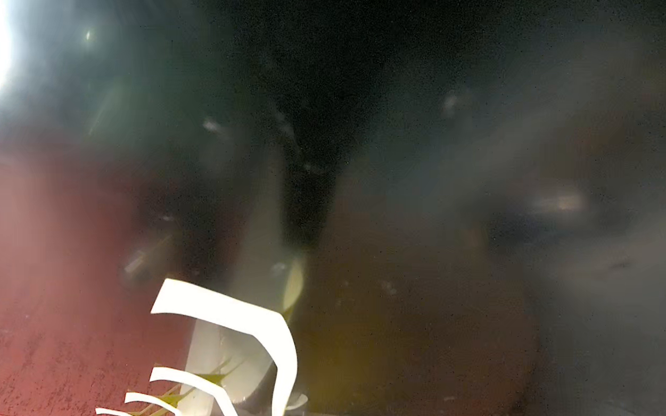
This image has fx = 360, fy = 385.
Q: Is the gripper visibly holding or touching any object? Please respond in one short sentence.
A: No object can be clearly seen in the gripper's grasp, although the view is hazy.
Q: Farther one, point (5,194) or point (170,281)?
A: point (170,281)
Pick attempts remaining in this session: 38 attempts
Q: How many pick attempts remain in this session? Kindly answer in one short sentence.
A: There are 38 pick attempts remaining in this session.
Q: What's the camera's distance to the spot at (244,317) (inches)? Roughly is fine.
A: 4 inches
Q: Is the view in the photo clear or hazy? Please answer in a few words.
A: Hazy and blurred.
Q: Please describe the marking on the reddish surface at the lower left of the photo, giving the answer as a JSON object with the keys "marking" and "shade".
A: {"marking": "small specks and streaks", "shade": "dark"}
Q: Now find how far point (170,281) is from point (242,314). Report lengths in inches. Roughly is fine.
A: 1 inch
